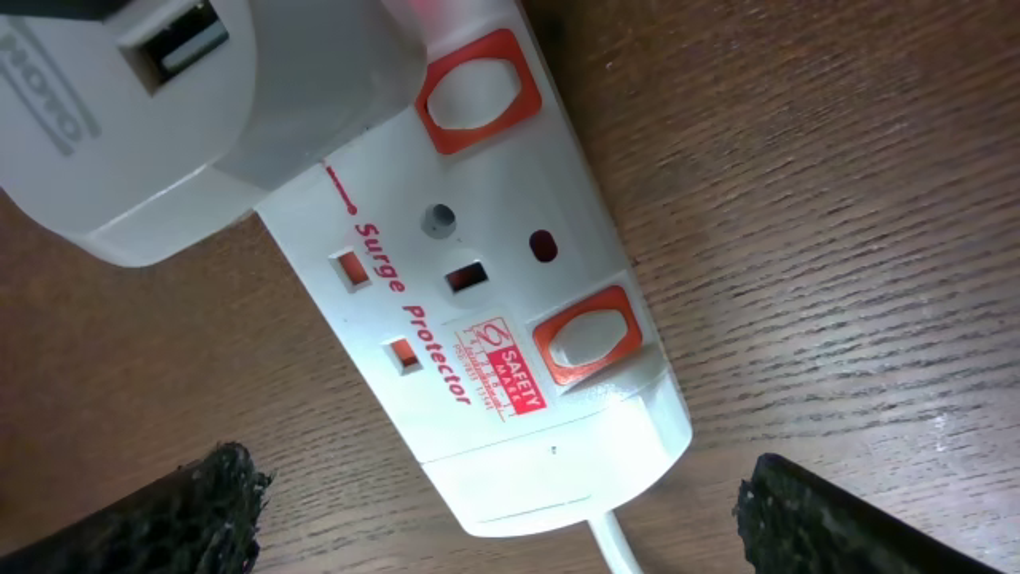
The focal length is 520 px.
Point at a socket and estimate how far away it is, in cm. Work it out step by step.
Pixel: (477, 303)
Edge pixels: (351, 356), (620, 242)
Apparent size = sqrt((620 - 351)**2 + (356 - 242)**2) = 292 px
Real size ~ 6.5 cm
Depth = focal length * real size / apparent size = 520 * 6.5 / 292 = 11.6 cm
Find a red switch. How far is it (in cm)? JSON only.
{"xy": [582, 337], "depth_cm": 11.0}
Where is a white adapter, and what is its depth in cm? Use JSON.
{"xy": [176, 110], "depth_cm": 6.5}
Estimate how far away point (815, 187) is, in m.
0.12
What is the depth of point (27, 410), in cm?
18.0
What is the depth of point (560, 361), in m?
0.11
